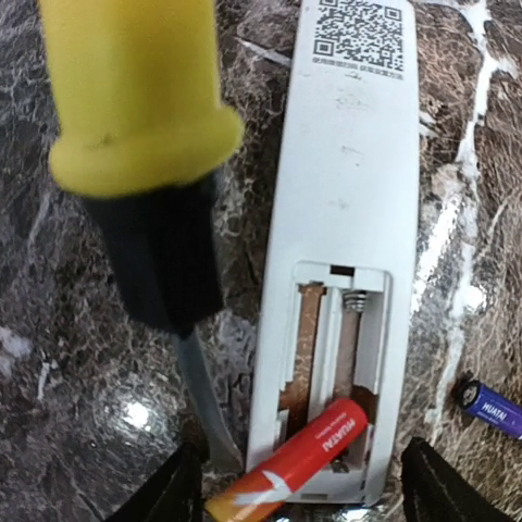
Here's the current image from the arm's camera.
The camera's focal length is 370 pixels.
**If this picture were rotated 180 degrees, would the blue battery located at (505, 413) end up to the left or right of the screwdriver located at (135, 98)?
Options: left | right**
left

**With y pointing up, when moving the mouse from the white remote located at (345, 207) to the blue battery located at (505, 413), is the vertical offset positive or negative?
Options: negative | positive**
negative

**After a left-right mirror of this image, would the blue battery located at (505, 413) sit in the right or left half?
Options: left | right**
left

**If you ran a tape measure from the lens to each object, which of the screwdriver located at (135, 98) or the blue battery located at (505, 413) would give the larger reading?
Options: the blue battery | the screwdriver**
the blue battery

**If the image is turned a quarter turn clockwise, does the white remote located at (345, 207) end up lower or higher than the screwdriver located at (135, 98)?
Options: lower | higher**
lower

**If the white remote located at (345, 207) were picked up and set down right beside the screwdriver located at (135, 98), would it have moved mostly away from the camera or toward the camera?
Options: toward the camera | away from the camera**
toward the camera

